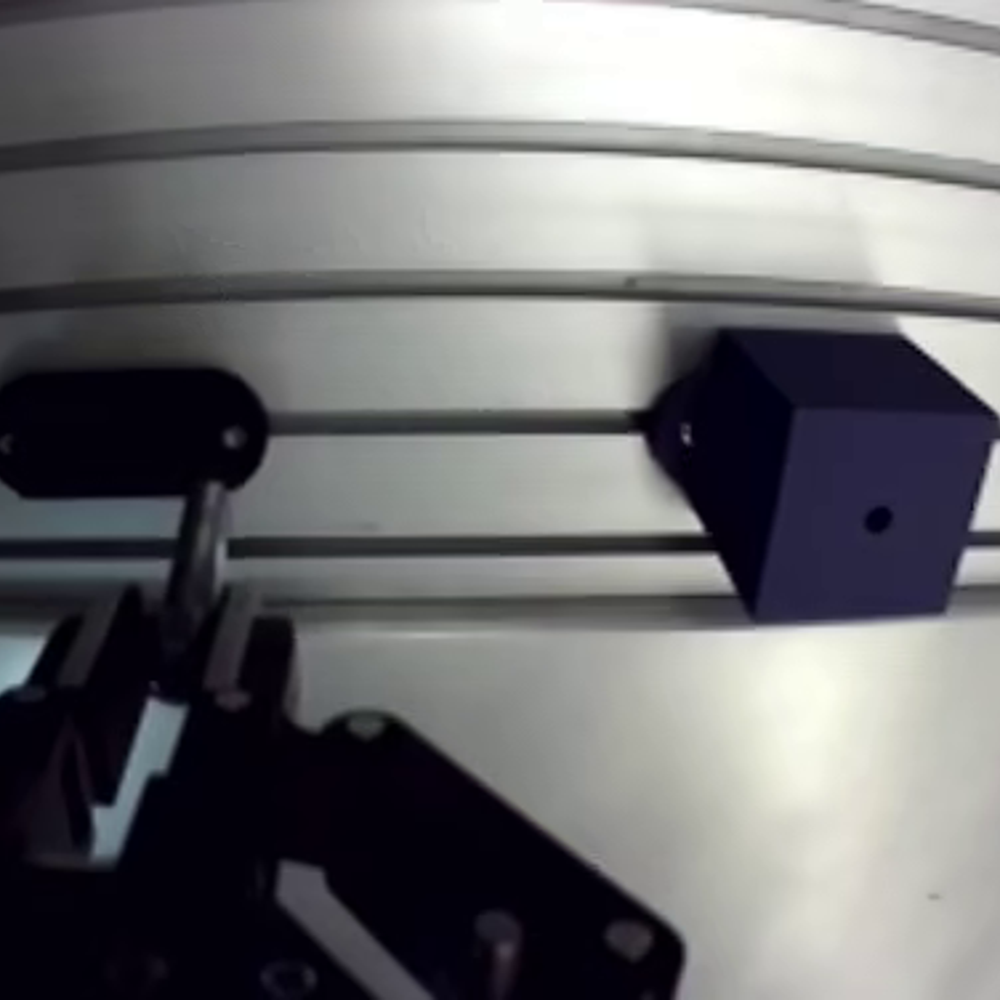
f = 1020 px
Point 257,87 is 0.0 centimeters above the work surface.
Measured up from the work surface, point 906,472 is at 6.7 centimeters.
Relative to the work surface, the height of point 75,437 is 1.8 centimeters.
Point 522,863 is 24.8 centimeters above the work surface.
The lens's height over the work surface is 32.4 centimeters.
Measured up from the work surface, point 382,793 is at 23.6 centimeters.
